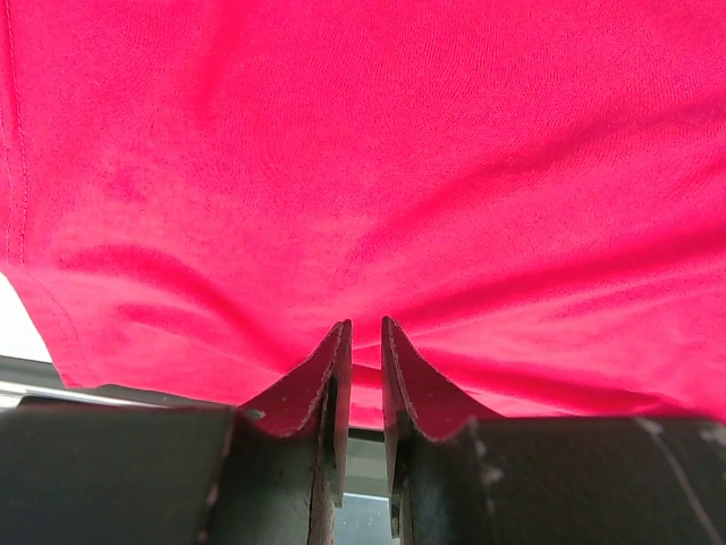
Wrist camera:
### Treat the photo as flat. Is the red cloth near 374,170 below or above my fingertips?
above

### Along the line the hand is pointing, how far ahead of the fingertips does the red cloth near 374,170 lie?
roughly 6.2 centimeters

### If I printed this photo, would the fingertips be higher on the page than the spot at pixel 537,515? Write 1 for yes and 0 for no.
1

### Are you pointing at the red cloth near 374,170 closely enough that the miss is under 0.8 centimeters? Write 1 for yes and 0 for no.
0

